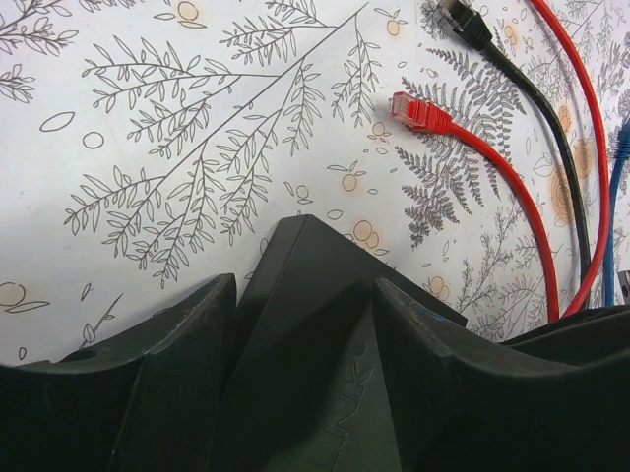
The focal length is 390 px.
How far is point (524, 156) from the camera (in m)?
0.259
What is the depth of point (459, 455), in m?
0.070
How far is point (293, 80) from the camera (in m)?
0.169
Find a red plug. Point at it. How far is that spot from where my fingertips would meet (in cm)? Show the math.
Where the fingertips would meet: pixel (303, 286), depth ≈ 14.9 cm
Red plug: pixel (420, 115), depth ≈ 19.8 cm
Ahead = object depth - fingertip depth = 19.8 - 14.9 = 4.9 cm
Right of the fingertips ≈ 6.0 cm
Down from the fingertips ≈ -8.2 cm
Straight-line distance = √(ahead² + right² + down²) = √(4.9² + 6.0² + (-8.2)²) = 11.3 cm
